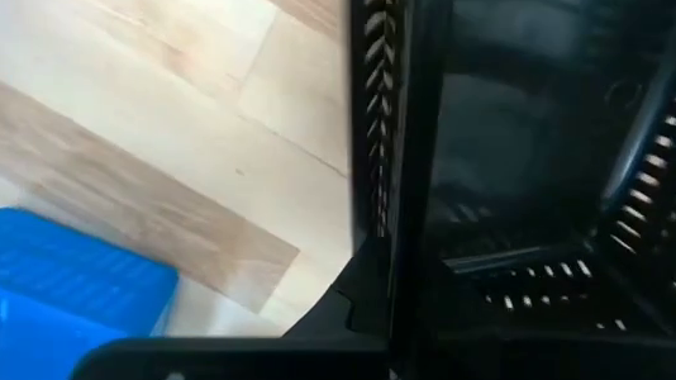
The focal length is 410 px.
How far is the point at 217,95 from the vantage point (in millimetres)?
169

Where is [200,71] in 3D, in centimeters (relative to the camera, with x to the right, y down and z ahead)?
(-5.6, -4.8, 16.6)

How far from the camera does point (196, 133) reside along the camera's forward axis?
177mm

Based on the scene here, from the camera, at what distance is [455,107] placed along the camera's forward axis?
0.161 m

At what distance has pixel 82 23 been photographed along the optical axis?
162mm

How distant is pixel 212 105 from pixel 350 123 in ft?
0.191

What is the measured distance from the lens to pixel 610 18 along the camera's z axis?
0.483 feet

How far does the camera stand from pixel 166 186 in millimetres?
189

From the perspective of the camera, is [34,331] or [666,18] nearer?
[666,18]

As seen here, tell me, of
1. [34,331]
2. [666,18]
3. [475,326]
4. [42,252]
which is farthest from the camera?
[34,331]

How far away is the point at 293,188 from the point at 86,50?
0.102m

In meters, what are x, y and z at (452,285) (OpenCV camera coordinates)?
(0.021, 0.018, 0.075)

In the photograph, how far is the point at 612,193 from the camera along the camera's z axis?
180 mm

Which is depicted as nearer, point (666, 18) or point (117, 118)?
point (666, 18)

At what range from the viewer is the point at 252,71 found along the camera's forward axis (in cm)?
16.4

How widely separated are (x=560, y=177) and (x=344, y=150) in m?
0.094

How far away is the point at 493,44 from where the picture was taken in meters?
0.151

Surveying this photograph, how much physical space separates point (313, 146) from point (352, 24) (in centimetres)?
5.1

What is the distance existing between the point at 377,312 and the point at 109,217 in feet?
0.586

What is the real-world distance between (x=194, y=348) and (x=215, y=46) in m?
0.149

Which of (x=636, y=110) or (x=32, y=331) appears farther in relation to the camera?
(x=32, y=331)

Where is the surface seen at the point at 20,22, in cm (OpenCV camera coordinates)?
(-13.0, -6.9, 16.4)

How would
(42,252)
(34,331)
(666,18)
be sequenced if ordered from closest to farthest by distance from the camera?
1. (666,18)
2. (42,252)
3. (34,331)
